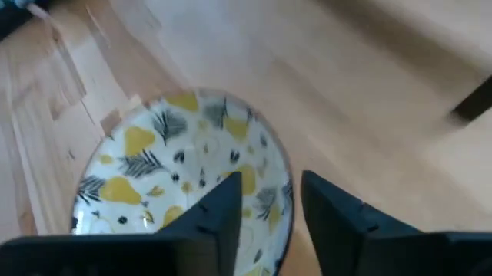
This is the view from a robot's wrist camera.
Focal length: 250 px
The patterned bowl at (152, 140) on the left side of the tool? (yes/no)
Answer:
Yes
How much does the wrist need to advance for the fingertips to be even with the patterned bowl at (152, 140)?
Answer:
5 centimeters
